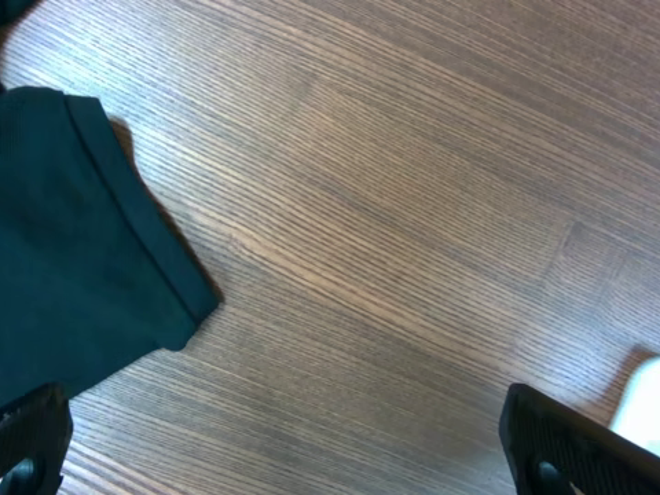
What's the range from the camera to the spot at pixel (x=530, y=52)?
1: 0.45 m 2: 0.15 m 3: 0.26 m
3
Does the spot at pixel (x=212, y=109) fall at a range of less than 0.41 m from the camera?
1: No 2: Yes
2
Is the spot at pixel (x=586, y=76) farther from the camera than the spot at pixel (x=136, y=294)?
1: No 2: Yes
2
is the spot at pixel (x=114, y=32) nearer to camera compared to the spot at pixel (x=558, y=101)
1: Yes 2: No
1
The spot at pixel (x=305, y=98) is how far from the camera?
1: 0.82 m 2: 0.12 m 3: 0.44 m 4: 0.23 m
4
how far is the spot at pixel (x=114, y=32) from the spot at pixel (x=586, y=76) in real life
1: 0.45 m 2: 0.80 m 3: 0.26 m
3
In the actual world, the spot at pixel (x=136, y=294) is how far from the spot at pixel (x=530, y=52)?
1: 0.09 m 2: 0.40 m 3: 0.15 m 4: 0.24 m
4
